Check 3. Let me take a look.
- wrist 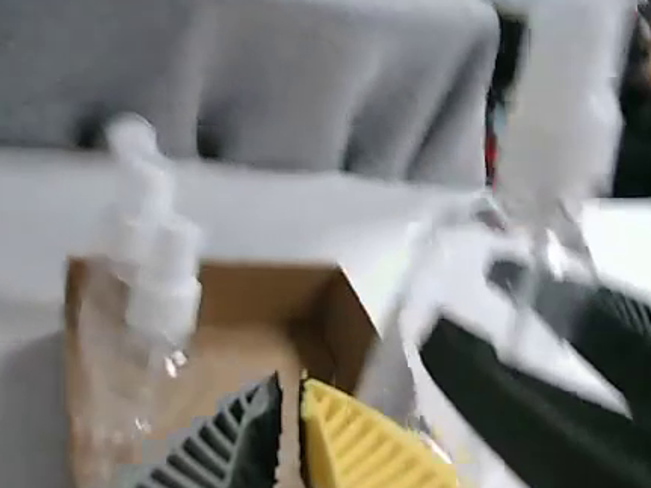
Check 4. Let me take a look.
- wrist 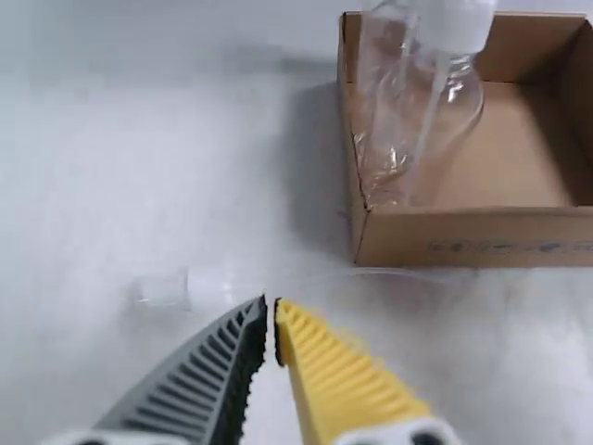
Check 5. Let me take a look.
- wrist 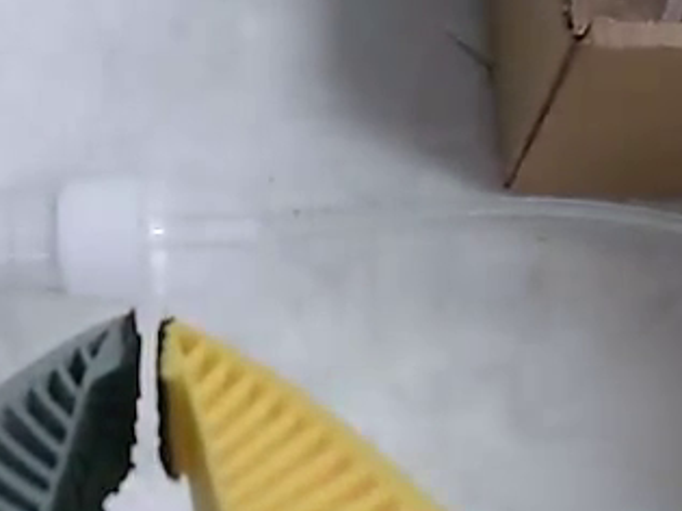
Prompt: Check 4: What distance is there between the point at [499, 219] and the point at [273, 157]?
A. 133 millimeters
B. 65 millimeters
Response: A.

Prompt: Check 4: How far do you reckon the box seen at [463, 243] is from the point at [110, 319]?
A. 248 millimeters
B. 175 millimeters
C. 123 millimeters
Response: B.

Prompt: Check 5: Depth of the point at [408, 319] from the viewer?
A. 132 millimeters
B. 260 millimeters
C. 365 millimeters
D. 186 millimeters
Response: D.

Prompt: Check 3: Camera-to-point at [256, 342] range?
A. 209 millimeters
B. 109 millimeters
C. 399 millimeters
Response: C.

